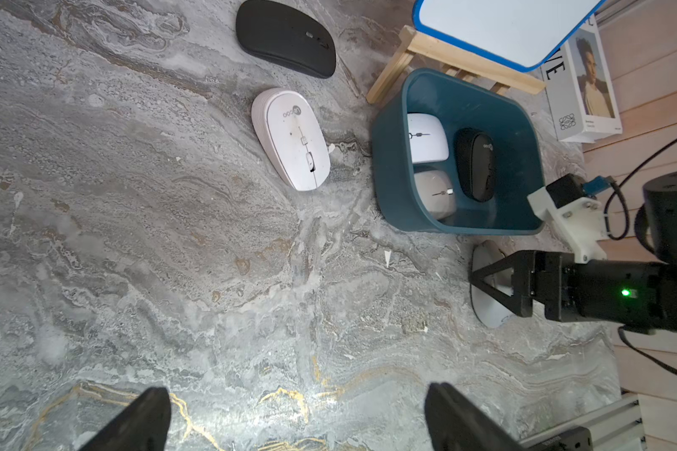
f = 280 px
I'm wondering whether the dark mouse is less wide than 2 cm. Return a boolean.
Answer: False
